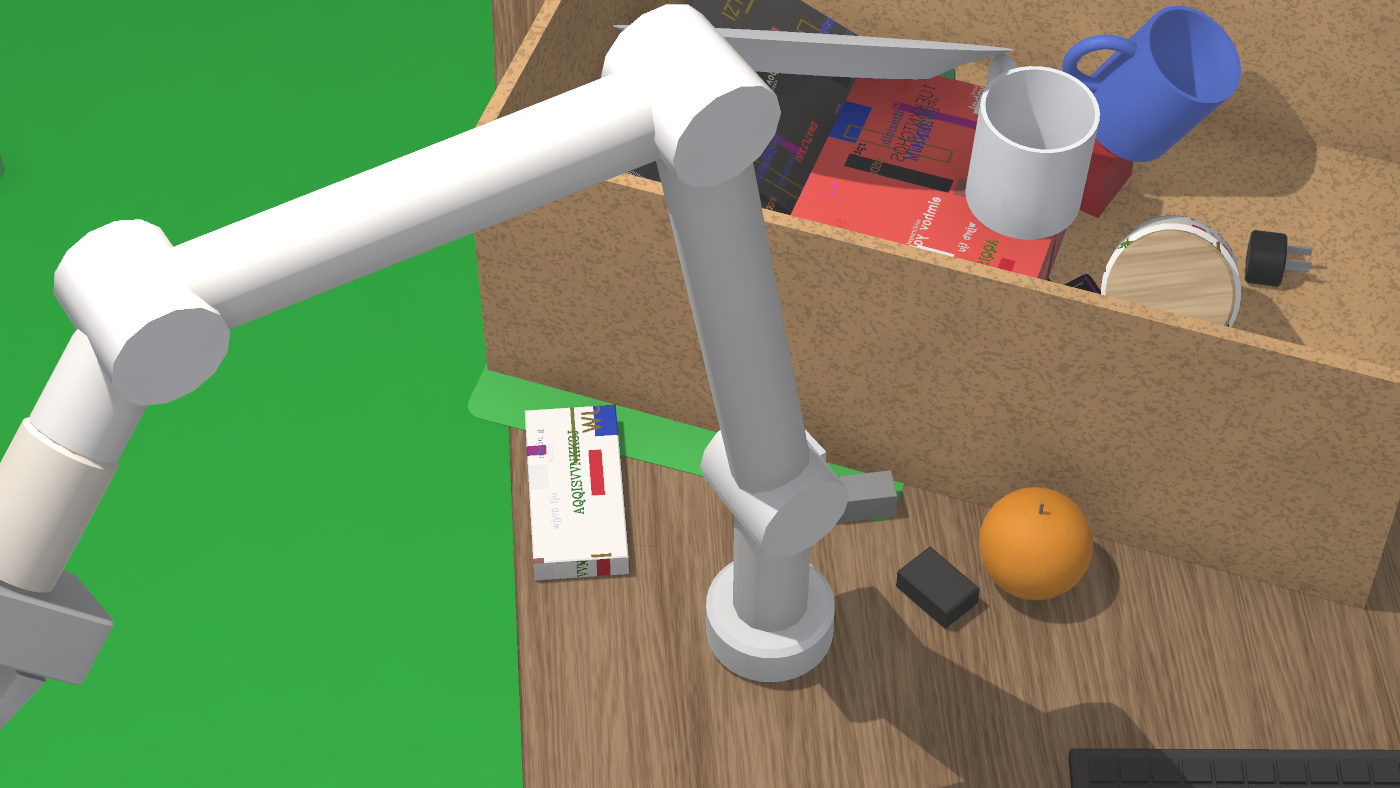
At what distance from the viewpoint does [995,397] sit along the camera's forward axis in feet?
5.73

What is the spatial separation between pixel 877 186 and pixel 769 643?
1.031ft

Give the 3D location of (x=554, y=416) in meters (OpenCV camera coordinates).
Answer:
(-0.096, 0.015, 1.855)

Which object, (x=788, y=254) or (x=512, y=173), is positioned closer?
(x=512, y=173)

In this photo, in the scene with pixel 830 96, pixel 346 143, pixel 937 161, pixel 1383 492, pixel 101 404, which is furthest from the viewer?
pixel 346 143

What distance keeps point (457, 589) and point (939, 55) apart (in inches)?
40.70

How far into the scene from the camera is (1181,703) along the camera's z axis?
173.8 cm

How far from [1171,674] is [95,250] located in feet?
2.49

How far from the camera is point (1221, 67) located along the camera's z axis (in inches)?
76.11

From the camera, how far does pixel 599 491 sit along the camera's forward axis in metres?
1.82

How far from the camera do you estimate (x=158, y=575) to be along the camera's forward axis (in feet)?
8.62

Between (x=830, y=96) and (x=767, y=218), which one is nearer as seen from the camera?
(x=767, y=218)

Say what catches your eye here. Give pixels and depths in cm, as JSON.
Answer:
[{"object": "mug", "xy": [1143, 91], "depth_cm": 190.0}, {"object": "box", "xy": [576, 493], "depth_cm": 181.5}]

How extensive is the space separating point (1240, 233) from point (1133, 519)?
11.35 inches

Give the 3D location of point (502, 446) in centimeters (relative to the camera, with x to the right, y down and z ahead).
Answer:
(-19.2, 5.1, 272.1)

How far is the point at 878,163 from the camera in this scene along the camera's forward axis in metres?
1.84

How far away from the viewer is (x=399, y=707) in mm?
2534

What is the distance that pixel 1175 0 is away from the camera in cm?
197.4
